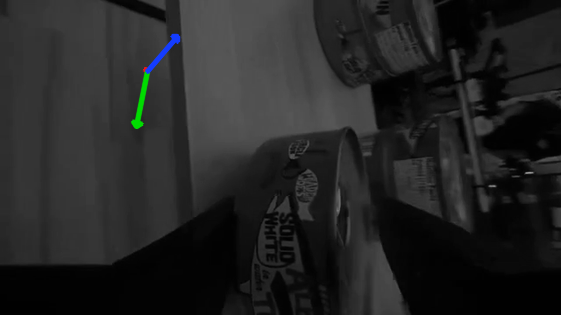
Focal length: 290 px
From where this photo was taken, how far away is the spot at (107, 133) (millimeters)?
224 mm
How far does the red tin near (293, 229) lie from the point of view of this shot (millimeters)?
84 mm
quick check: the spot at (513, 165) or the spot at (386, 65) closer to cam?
the spot at (386, 65)
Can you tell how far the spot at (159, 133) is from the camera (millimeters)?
256 mm
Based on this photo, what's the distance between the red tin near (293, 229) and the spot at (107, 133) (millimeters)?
203 mm
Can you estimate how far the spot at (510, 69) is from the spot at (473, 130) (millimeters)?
596 mm
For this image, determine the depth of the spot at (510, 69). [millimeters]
2151 mm
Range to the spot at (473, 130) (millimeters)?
2071 mm
